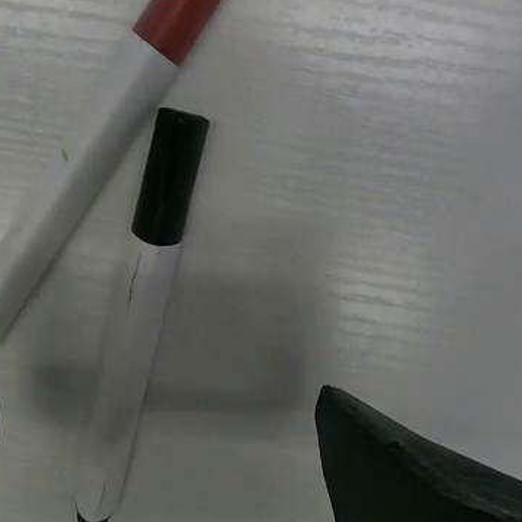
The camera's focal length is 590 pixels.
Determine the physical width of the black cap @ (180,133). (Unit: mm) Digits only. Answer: 12
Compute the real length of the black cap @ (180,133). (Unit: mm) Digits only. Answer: 31
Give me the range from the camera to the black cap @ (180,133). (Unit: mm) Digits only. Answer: 134
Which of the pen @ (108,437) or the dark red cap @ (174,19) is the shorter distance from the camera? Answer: dark red cap
